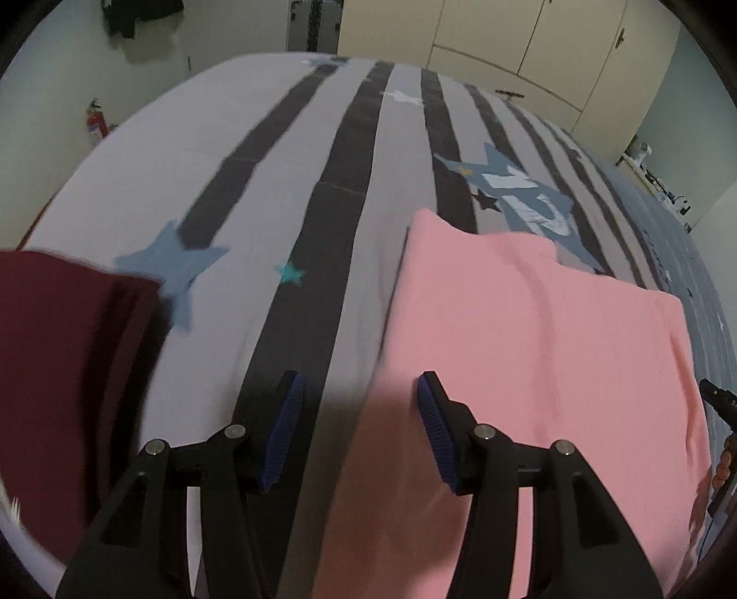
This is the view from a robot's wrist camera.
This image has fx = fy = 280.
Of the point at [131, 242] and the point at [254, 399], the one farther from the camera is the point at [131, 242].
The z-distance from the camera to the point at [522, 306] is one hundred sixty-eight millimetres.
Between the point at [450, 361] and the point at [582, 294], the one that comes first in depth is the point at [450, 361].
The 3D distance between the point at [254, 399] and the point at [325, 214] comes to one hundred thirty-one millimetres.
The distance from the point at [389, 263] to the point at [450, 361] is seventy-three millimetres.
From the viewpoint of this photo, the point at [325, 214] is one hundred ninety-three millimetres away.
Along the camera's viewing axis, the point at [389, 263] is one hundred eighty millimetres out.
